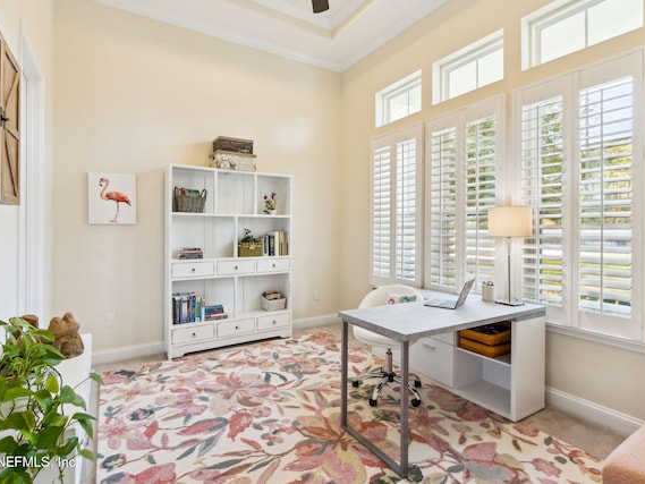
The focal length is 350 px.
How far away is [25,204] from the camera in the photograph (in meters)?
2.57

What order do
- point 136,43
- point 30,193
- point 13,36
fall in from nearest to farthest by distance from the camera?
point 13,36, point 30,193, point 136,43

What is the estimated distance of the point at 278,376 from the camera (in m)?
3.04

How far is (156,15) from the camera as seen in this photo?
3.56 m

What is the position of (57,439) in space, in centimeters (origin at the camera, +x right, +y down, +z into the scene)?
(-61, 45, 77)

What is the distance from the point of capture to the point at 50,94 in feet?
9.84

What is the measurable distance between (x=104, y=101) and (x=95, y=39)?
59 centimetres

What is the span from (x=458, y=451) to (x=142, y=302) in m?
3.11

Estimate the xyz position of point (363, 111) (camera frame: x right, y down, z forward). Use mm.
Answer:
(524, -1688, 4509)

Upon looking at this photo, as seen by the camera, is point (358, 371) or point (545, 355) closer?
point (545, 355)

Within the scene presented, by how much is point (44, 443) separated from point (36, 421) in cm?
15

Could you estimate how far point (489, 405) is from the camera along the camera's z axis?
8.29 feet

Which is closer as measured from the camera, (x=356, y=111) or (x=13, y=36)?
(x=13, y=36)

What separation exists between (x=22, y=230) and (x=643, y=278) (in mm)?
4135

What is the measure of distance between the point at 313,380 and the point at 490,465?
1.44 metres

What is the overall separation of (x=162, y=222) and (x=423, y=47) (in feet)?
10.8

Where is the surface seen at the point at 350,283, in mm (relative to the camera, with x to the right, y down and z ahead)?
(382, 571, 4739)

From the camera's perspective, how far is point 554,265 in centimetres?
256

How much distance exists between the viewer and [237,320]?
3.80 metres

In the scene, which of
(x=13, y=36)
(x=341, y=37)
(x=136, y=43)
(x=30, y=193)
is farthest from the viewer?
(x=341, y=37)

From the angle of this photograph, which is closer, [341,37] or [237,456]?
[237,456]

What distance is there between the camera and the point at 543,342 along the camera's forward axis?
2.55 metres

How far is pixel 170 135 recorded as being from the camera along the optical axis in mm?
3670
